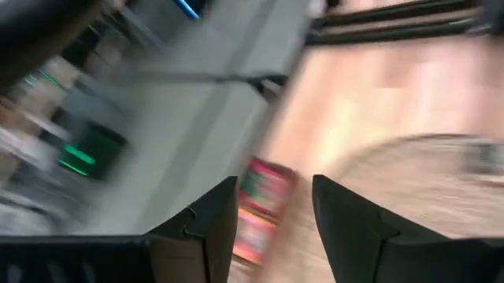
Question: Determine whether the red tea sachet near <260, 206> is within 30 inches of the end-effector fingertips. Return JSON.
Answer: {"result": true}

